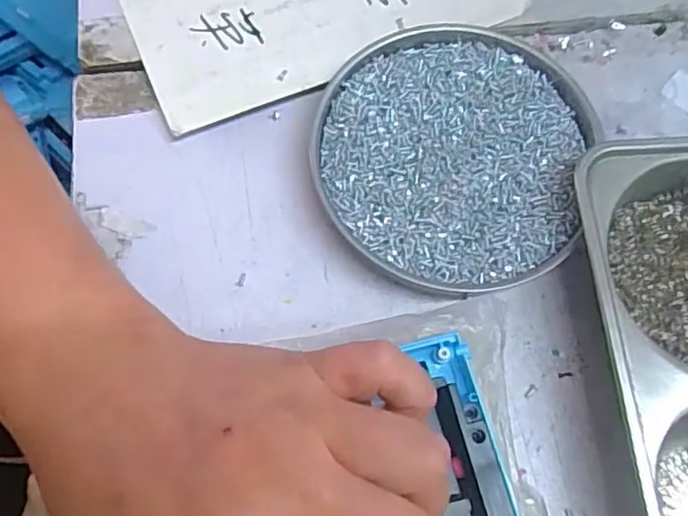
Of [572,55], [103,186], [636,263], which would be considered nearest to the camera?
[636,263]

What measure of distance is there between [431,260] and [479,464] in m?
0.097

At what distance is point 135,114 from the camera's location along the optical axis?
332 mm

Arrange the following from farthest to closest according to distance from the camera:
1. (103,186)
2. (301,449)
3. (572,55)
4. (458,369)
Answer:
(572,55) > (103,186) > (458,369) > (301,449)

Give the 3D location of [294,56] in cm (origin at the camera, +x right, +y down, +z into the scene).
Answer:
(-2.6, -10.5, 33.3)

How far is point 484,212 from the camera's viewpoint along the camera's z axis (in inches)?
11.85

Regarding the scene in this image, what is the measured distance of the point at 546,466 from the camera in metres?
0.280

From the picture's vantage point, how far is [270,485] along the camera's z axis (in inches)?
6.78

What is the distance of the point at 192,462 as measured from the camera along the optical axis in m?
0.174

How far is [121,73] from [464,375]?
0.235m

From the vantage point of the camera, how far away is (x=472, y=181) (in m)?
0.306

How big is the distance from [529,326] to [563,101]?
114mm

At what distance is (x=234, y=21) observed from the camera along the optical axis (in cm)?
34.1

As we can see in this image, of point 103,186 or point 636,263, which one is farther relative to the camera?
point 103,186

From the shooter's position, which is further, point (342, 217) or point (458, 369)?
point (342, 217)

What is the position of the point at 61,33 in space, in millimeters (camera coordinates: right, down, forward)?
(-301, -239, 681)

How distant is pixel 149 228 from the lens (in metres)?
0.310

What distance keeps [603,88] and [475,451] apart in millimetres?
211

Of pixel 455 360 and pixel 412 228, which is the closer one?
pixel 455 360

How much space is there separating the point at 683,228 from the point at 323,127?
175mm

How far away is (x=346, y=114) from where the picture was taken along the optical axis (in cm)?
31.1

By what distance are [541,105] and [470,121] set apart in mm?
36

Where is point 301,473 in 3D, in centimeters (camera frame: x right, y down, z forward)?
(-1.2, 5.9, 17.5)
